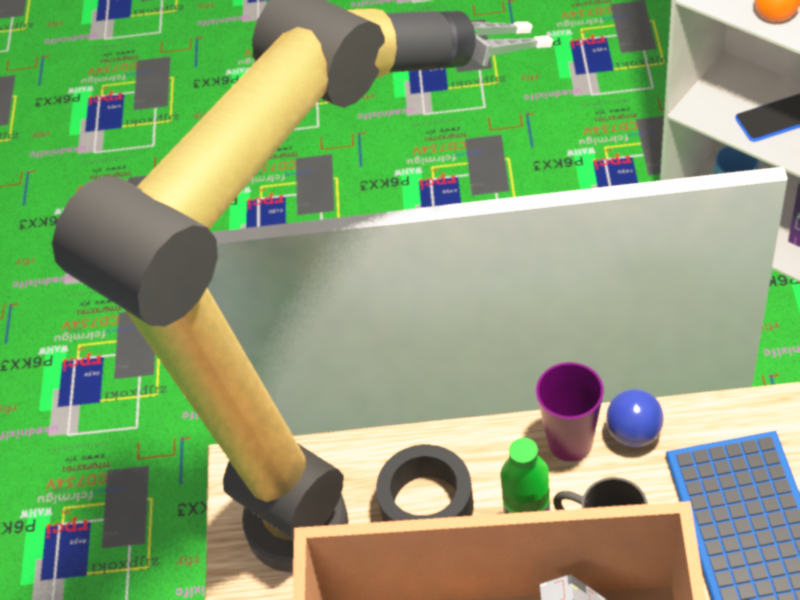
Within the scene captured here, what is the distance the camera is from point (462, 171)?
2959 millimetres

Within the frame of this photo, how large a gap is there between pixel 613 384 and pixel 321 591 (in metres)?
0.694

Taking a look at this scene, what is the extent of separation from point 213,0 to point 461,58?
1968mm

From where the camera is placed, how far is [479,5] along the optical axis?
3.256 meters

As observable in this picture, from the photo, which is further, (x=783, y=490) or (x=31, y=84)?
(x=31, y=84)

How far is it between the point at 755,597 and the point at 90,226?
830 millimetres

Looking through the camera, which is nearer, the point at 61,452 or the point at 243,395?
the point at 243,395

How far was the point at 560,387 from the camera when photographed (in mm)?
1650

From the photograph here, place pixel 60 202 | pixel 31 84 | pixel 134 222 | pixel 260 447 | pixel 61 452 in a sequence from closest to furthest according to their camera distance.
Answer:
pixel 134 222
pixel 260 447
pixel 61 452
pixel 60 202
pixel 31 84

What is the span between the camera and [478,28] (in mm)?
1558

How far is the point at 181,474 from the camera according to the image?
2.590 metres

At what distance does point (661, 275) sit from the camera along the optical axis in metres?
1.882

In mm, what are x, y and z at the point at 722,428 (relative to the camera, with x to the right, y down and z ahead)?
(377, 150, 1680)

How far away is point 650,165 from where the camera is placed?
9.571ft

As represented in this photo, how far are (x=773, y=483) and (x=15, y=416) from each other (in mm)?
1579

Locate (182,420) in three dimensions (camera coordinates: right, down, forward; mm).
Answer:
(-402, 223, 2660)

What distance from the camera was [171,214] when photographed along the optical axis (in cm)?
114.3
